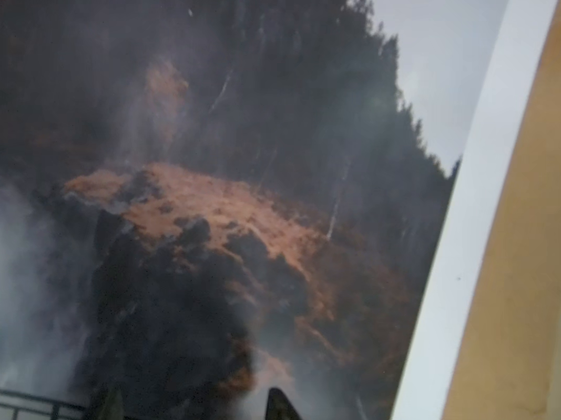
Determine whether the spot at pixel (33, 11) is positioned farther from the camera than the spot at pixel (410, 172).
A: Yes
B: No
B: No
Judging by depth only, is the spot at pixel (461, 339) nearer to the viewer than the spot at pixel (254, 107)?
A: No
B: Yes
A: No
What's the depth of the spot at pixel (88, 133) in this frame?
A: 0.084m
B: 0.029m
C: 0.049m
A: 0.084m
Estimate depth: the spot at pixel (135, 207).
A: 0.090m
B: 0.193m
A: 0.090m
Depth of the spot at pixel (84, 123) from the viewer?
A: 0.045m
B: 0.083m
B: 0.083m
In three-dimensional space, how far apart are the spot at pixel (88, 133) and the spot at pixel (410, 172)?
A: 0.063m
B: 0.147m
C: 0.096m
D: 0.041m
C: 0.096m
I'd like to know the distance between the spot at pixel (135, 207) and the spot at pixel (461, 339).
A: 0.437m
B: 0.223m
C: 0.114m
D: 0.058m
C: 0.114m
